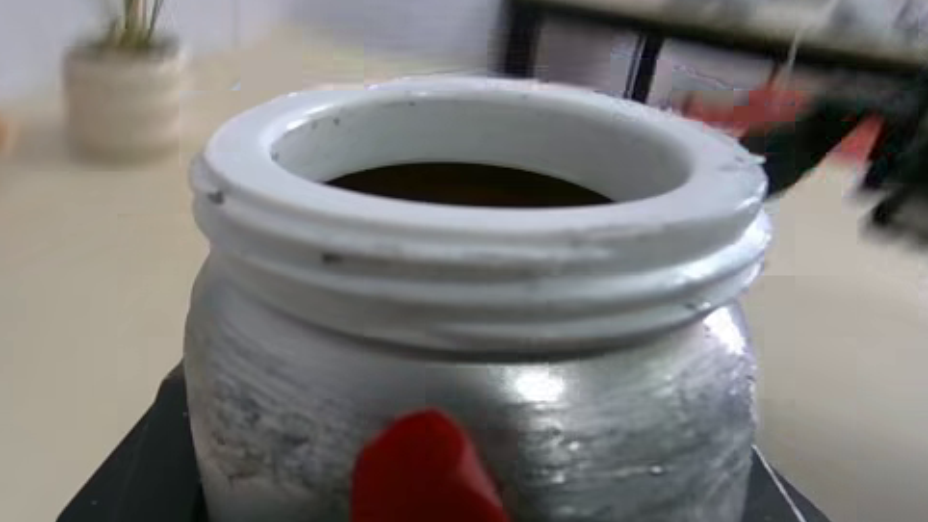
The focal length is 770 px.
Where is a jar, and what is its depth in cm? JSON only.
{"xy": [576, 334], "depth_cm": 5.3}
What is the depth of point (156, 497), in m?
0.06
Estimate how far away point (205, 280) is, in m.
0.06
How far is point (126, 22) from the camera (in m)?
0.60
